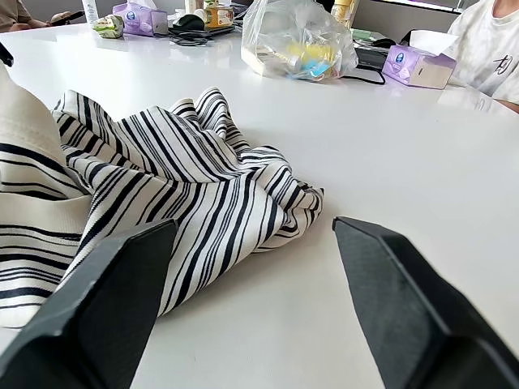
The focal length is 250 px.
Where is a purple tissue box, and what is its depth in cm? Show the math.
Position in the image: (418, 67)
Opposite edges: (385, 60), (449, 76)
Span in the image = √((449 - 385)² + (76 - 60)²) = 66 px
Real span ≈ 14.7 cm
Distance from the camera = focal length · real span / span in the image = 250 · 14.7 / 66 = 55.7 cm
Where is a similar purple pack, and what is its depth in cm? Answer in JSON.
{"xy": [142, 15], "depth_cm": 65.7}
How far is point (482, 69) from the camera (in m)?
0.696
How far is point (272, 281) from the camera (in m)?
0.143
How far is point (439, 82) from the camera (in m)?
0.565
